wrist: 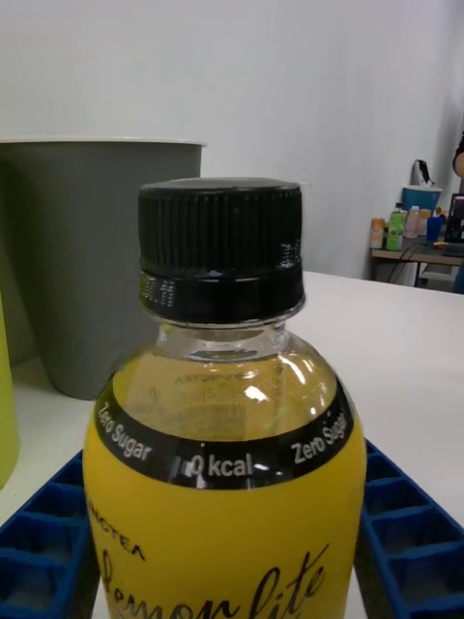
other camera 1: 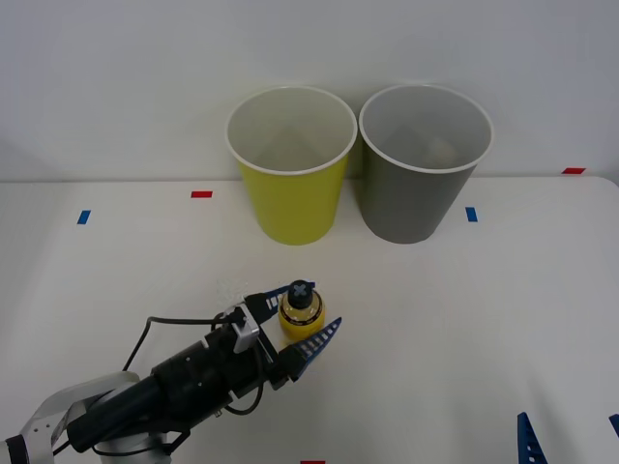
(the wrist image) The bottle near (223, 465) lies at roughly 7.6 centimeters from the camera.
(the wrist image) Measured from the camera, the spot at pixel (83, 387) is 35.5 centimeters away.
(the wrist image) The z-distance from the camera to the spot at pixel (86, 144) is 25.7 centimeters.
